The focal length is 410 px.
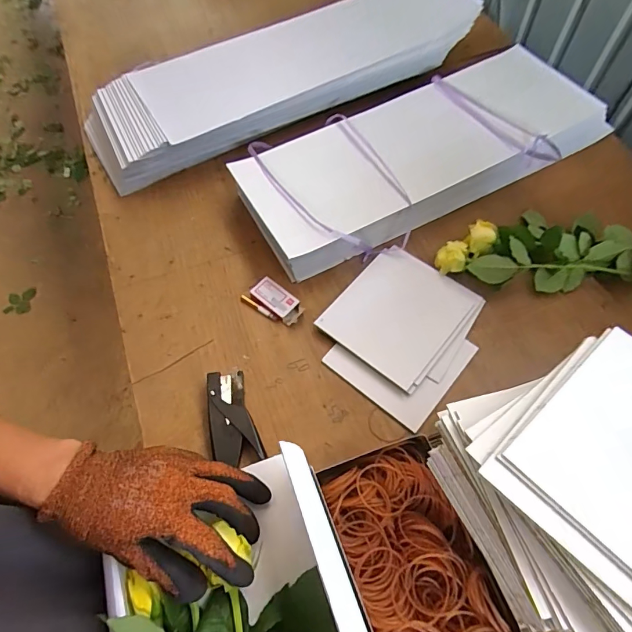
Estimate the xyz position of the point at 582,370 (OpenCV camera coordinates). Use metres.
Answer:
(0.206, 0.043, 0.332)

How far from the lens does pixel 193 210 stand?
0.736 m

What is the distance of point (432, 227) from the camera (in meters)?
0.740

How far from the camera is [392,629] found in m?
0.366

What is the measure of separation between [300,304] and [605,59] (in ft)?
2.816

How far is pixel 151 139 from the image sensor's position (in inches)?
27.56

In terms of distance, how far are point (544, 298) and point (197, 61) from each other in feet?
2.480

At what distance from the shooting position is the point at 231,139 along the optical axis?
0.757 meters

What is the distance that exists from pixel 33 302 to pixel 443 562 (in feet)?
5.917

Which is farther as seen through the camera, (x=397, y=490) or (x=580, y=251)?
(x=580, y=251)

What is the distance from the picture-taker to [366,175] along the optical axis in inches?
28.73

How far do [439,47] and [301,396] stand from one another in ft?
2.254

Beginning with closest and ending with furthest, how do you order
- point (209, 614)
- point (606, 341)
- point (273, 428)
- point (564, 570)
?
point (564, 570) < point (209, 614) < point (606, 341) < point (273, 428)

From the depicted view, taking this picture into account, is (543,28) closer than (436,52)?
No

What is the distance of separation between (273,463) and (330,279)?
34.3cm

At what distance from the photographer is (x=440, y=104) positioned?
74.9cm

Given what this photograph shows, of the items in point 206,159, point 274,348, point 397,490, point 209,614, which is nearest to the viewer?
point 209,614

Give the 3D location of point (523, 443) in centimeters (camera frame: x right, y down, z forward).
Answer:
(14.8, 9.2, 30.0)

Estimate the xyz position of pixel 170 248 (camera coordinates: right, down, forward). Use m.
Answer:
(-0.246, -0.112, 0.686)

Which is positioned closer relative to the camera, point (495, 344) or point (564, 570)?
point (564, 570)

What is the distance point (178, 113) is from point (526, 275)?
0.814m

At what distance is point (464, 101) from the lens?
75.5 cm

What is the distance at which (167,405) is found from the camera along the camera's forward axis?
55.6cm
